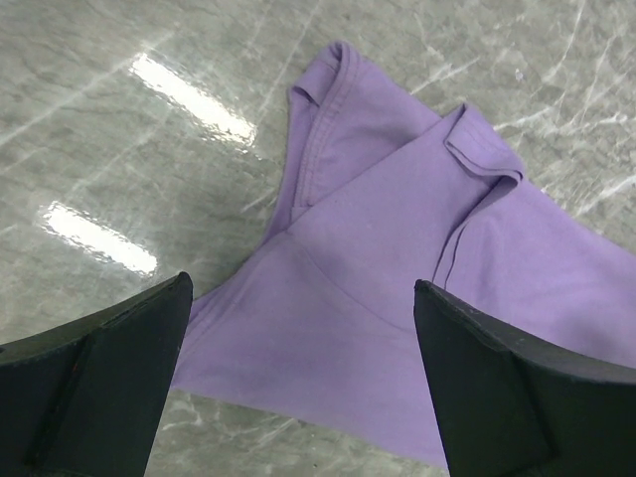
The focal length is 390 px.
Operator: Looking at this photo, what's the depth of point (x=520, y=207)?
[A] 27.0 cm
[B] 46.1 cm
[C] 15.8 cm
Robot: A
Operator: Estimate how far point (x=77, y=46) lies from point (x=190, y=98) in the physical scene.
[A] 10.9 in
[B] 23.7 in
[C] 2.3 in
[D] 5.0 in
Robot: C
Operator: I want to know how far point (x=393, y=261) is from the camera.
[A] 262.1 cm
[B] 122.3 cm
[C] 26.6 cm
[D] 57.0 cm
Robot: C
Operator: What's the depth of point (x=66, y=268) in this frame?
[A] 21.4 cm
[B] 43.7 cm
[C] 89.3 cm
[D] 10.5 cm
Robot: A
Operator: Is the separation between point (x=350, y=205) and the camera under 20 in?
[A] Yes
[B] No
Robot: A
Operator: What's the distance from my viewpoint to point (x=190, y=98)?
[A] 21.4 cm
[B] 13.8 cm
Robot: A
